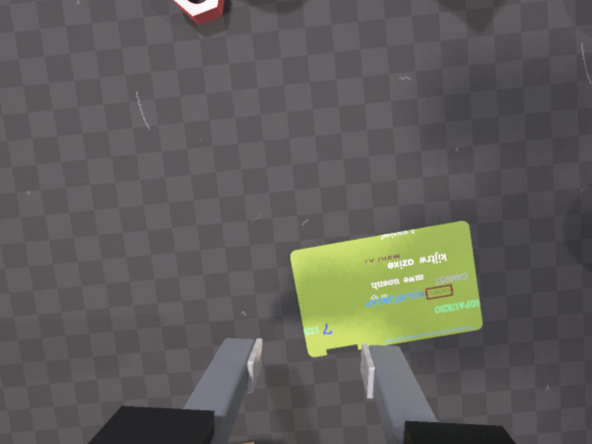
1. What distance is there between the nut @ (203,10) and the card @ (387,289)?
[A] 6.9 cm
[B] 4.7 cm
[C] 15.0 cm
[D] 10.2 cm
C
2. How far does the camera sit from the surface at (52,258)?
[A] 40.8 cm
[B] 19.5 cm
B
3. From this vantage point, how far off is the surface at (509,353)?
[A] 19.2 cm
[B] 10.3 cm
A
